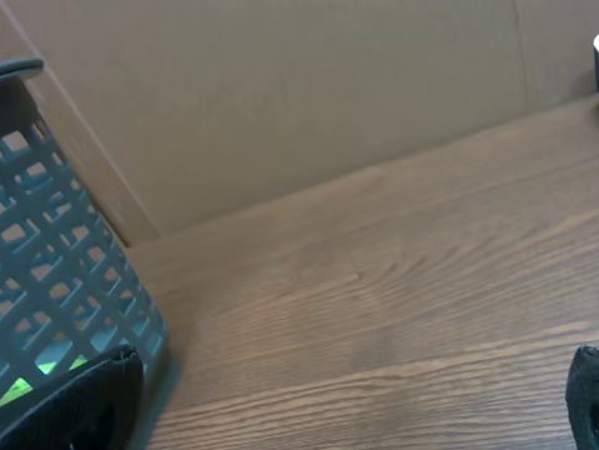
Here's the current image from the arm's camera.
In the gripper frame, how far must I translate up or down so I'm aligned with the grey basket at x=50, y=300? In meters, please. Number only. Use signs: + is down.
0.089
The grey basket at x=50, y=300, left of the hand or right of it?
left
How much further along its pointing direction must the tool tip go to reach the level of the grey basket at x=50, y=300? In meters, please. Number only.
0.146
